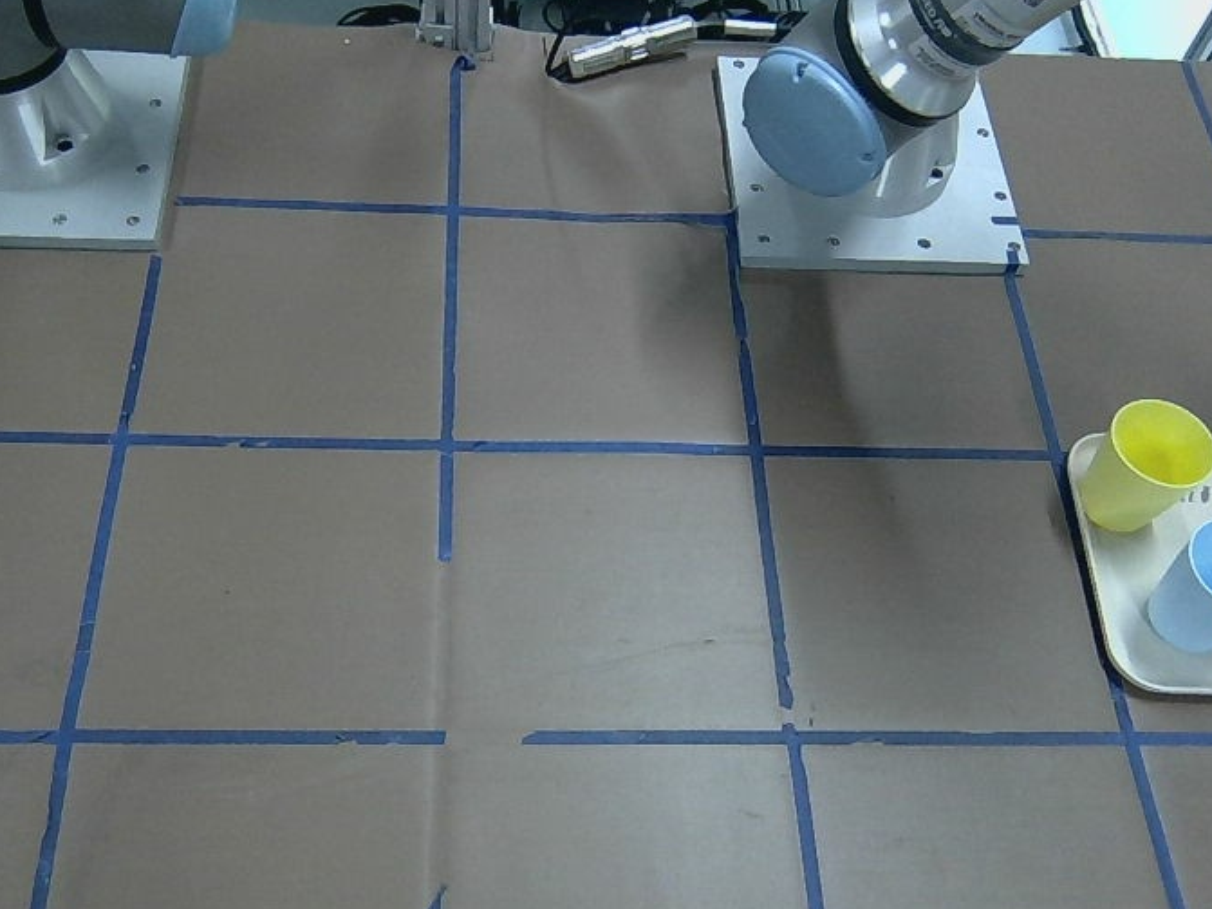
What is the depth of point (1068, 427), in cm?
100.6
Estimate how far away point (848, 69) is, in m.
0.854
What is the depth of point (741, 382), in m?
1.013
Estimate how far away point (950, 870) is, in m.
0.824
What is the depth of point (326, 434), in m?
0.969
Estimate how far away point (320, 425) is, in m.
0.971
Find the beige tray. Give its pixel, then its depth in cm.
(1200, 597), 85.7 cm
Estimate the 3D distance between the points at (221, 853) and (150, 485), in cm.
29.2
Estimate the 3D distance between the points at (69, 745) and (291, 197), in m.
0.513
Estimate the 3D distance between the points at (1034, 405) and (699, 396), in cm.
27.3
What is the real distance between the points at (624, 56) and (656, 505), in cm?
48.2
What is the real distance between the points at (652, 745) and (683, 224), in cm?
47.9
